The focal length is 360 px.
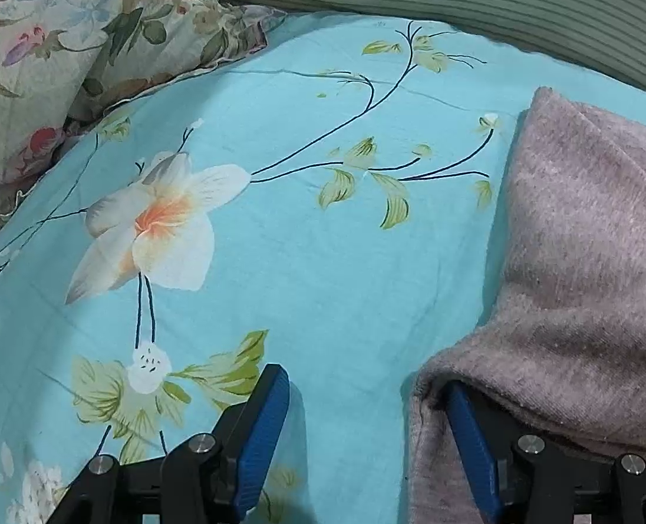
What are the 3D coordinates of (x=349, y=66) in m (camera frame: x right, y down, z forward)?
(0.016, -0.140, 0.233)

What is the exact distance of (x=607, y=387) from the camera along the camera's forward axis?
72 millimetres

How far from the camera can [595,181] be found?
129 mm

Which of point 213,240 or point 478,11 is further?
point 478,11

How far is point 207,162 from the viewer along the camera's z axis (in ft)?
0.632

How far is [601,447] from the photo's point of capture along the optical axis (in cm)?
7.2

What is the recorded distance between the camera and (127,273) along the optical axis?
150 millimetres

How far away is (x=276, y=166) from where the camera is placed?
0.182m

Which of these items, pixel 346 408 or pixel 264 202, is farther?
pixel 264 202

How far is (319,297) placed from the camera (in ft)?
0.440

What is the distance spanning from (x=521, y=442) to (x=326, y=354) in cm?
7.0

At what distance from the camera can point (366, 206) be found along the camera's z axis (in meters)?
0.159

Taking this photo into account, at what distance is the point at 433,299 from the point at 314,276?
4.6cm

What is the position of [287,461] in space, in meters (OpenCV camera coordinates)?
(-0.012, 0.060, 0.098)

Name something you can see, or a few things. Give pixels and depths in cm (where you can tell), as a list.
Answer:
- turquoise floral bedsheet (284, 261): 14.6 cm
- floral pillow (36, 55)

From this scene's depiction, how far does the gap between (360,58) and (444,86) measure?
0.070 metres

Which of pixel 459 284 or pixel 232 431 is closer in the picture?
pixel 232 431

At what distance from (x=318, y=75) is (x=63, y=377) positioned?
0.235 metres
